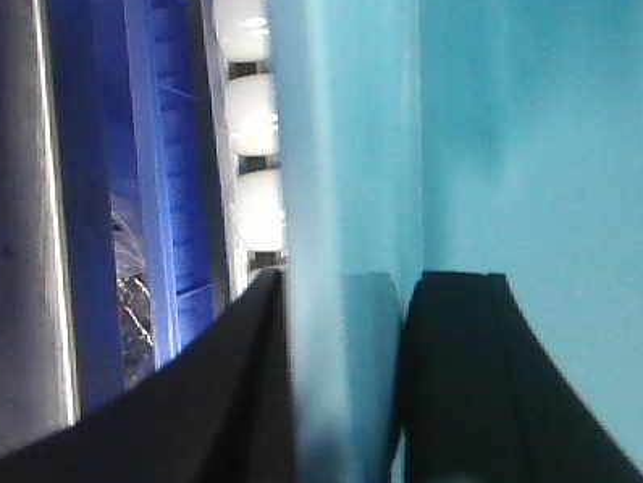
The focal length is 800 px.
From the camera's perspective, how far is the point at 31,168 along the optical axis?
28.4 cm

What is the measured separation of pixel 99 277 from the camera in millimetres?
298

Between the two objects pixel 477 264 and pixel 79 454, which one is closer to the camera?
pixel 79 454

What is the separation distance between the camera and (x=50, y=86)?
0.934 feet

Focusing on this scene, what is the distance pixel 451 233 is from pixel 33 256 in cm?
16.8

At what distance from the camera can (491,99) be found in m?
0.166

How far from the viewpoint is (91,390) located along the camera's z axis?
293 millimetres

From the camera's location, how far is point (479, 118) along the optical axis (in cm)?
16.7

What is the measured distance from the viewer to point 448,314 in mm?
104

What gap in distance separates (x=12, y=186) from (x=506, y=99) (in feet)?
0.621

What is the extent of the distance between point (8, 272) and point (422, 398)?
9.05 inches

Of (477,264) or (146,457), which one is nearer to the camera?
(146,457)

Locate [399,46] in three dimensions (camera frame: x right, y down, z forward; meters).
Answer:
(0.014, -0.036, 0.143)

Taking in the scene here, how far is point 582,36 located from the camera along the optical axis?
6.22 inches

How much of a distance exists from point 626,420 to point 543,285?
0.108ft

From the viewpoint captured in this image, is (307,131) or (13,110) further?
(13,110)

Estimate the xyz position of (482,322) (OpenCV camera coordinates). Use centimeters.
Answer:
(2.0, 1.0, 10.2)

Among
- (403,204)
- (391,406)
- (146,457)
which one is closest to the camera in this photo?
(146,457)

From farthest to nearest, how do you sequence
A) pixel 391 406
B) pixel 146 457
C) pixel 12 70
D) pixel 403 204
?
pixel 12 70 → pixel 403 204 → pixel 391 406 → pixel 146 457

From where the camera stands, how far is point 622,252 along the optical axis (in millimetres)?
158

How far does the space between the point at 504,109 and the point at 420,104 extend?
0.061 ft

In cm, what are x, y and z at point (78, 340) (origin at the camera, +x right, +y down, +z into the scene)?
(-8.4, 3.4, 29.0)

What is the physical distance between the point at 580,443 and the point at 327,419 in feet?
0.080
